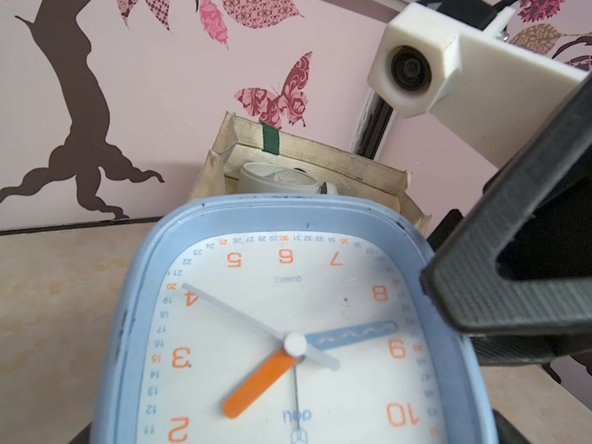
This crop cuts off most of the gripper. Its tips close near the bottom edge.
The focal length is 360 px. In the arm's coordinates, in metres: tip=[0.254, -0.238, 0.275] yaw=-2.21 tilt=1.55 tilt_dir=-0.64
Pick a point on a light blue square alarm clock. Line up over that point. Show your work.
Light blue square alarm clock: pixel (296, 435)
Spot straight below the gripper: (288, 436)
Gap right in the picture ~ 0.000 m
Gap up in the picture ~ -0.005 m
Picture right, in the arm's axes = (cos(yaw), sin(yaw)) = (cos(-2.21), sin(-2.21)) = (-0.597, -0.803)
Picture up, in the arm's axes = (-sin(yaw), cos(yaw)) = (0.803, -0.597)
Move = gap right * picture right + gap up * picture up = 0.000 * (-0.597, -0.803) + (-0.005) * (0.803, -0.597) = (-0.004, 0.003) m
New position = tip + move = (0.254, -0.238) + (-0.004, 0.003) = (0.250, -0.235) m
Length of the move = sqrt((-0.004)**2 + 0.003**2) = 0.005 m
Lined up to begin with (within 0.02 m)? 0.005 < 0.02, so yes
